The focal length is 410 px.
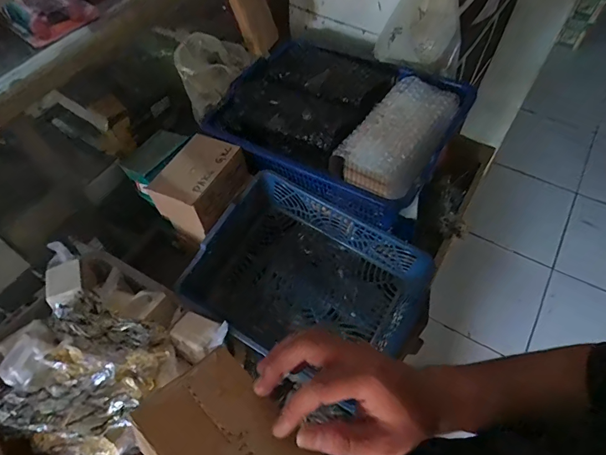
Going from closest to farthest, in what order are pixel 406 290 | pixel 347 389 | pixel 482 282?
pixel 347 389
pixel 406 290
pixel 482 282

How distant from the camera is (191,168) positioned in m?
0.563

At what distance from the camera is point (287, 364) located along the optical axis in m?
0.289

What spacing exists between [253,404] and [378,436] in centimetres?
8.9

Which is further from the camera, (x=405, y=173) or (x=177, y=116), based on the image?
(x=177, y=116)

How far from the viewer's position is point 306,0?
0.733 metres

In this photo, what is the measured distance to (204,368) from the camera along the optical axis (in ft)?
0.998

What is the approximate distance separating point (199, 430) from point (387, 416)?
12.8cm

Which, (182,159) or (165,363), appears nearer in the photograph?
(165,363)

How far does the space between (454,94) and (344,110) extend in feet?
0.556

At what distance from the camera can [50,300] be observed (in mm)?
539

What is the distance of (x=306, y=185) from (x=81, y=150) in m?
0.398

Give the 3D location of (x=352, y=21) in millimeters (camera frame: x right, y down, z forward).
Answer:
(86, -357, 712)

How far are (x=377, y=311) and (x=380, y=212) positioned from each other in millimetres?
157

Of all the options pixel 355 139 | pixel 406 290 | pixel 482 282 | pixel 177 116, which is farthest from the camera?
pixel 482 282

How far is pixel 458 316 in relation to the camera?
136.5 centimetres

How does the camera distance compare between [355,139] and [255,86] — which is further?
[255,86]

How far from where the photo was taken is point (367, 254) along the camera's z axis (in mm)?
630

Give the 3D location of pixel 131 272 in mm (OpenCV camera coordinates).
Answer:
(-262, 68, 620)

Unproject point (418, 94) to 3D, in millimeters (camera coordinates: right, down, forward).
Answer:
(168, -193, 599)

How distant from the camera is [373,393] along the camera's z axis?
0.274m

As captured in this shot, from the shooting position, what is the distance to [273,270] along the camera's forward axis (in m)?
0.638

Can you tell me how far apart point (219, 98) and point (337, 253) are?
305 mm
